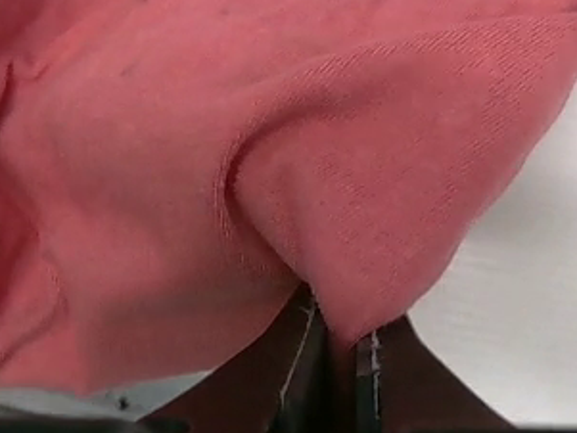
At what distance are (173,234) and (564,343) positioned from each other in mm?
193

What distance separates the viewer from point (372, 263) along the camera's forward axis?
0.113 meters

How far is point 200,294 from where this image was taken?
0.476 feet

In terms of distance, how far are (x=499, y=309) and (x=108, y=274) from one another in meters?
0.179

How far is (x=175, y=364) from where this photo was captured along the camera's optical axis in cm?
16.2

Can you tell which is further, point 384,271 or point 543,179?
point 543,179

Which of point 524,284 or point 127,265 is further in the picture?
point 524,284

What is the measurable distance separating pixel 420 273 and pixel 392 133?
0.022 m

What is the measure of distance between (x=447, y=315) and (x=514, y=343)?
2.8cm

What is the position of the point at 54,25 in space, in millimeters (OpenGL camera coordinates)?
(-50, 42, -170)

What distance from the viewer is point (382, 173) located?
116 millimetres

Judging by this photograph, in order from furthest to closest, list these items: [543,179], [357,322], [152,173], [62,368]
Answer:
[543,179], [62,368], [152,173], [357,322]

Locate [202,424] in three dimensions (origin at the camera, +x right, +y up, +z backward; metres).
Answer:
(-0.009, -0.022, -0.080)

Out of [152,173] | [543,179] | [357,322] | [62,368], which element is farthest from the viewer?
[543,179]

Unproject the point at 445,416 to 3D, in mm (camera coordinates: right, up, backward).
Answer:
(17, -22, -81)

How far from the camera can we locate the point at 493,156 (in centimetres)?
11.9

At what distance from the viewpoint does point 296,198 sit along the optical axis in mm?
118

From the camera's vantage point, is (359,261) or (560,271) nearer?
(359,261)

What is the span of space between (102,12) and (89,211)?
0.048 m

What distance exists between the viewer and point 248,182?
123 millimetres

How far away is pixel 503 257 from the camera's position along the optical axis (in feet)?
0.917

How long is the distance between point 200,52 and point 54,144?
3.5 cm

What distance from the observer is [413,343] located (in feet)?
0.351
